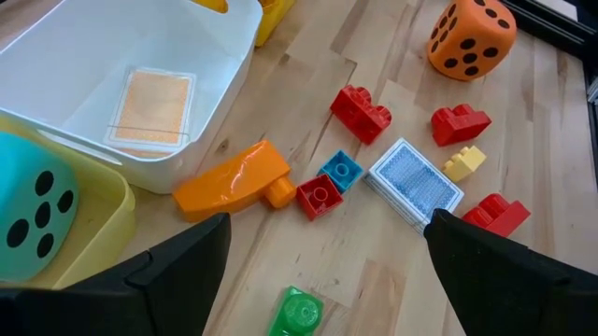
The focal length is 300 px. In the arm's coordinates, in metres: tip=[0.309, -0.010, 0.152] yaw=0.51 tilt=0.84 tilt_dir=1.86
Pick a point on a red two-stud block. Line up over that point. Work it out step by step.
Red two-stud block: pixel (366, 118)
Going straight down, the gripper lands at: (267, 279)
Error right in the picture: about 0.094 m
Error up in the picture: about 0.162 m
Picture right, in the arm's axes = (cos(yaw), sin(yaw)) = (cos(0.51), sin(0.51)) = (0.873, 0.488)
Picture up, in the arm's axes = (-sin(yaw), cos(yaw)) = (-0.488, 0.873)
Move = error right * picture right + error up * picture up = 0.094 * (0.873, 0.488) + 0.162 * (-0.488, 0.873) = (0.003, 0.187) m
Goal = tip + move = (0.309, -0.010) + (0.003, 0.187) = (0.312, 0.177) m
Distance to move = sqrt(0.003^2 + 0.187^2) = 0.187 m
Lined up already (within 0.02 m)? 0.187 >= 0.02, so no
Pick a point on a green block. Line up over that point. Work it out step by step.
Green block: pixel (295, 322)
Going straight down, the gripper lands at: (267, 279)
Error right in the picture: about 0.017 m
Error up in the picture: about -0.033 m
Picture right, in the arm's axes = (cos(yaw), sin(yaw)) = (cos(0.51), sin(0.51)) = (0.873, 0.488)
Picture up, in the arm's axes = (-sin(yaw), cos(yaw)) = (-0.488, 0.873)
Move = error right * picture right + error up * picture up = 0.017 * (0.873, 0.488) + (-0.033) * (-0.488, 0.873) = (0.031, -0.021) m
Goal = tip + move = (0.309, -0.010) + (0.031, -0.021) = (0.340, -0.031) m
Distance to move = sqrt(0.031^2 + (-0.021)^2) = 0.037 m
Lined up already (within 0.02 m)? 0.037 >= 0.02, so no
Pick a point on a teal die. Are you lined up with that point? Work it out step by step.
Teal die: pixel (38, 182)
Going straight down, the gripper lands at: (267, 279)
Error right in the picture: about -0.157 m
Error up in the picture: about 0.045 m
Picture right, in the arm's axes = (cos(yaw), sin(yaw)) = (cos(0.51), sin(0.51)) = (0.873, 0.488)
Picture up, in the arm's axes = (-sin(yaw), cos(yaw)) = (-0.488, 0.873)
Move = error right * picture right + error up * picture up = -0.157 * (0.873, 0.488) + 0.045 * (-0.488, 0.873) = (-0.159, -0.037) m
Goal = tip + move = (0.309, -0.010) + (-0.159, -0.037) = (0.150, -0.047) m
Distance to move = sqrt((-0.159)^2 + (-0.037)^2) = 0.163 m
Lined up (within 0.02 m)? 0.163 >= 0.02, so no
